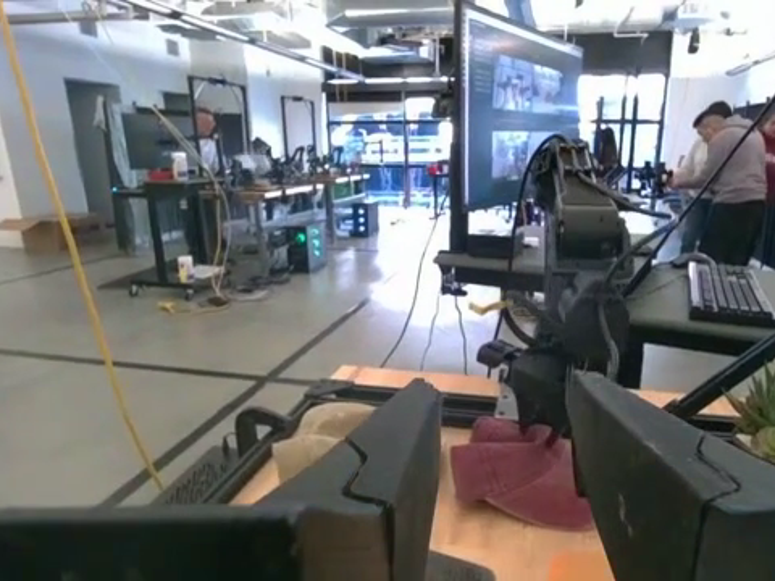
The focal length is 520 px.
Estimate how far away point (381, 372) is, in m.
0.922
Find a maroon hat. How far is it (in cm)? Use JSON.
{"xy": [511, 470], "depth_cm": 57.7}
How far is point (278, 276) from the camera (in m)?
5.070
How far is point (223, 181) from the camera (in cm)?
470.6
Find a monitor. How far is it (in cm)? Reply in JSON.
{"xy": [519, 70], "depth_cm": 126.5}
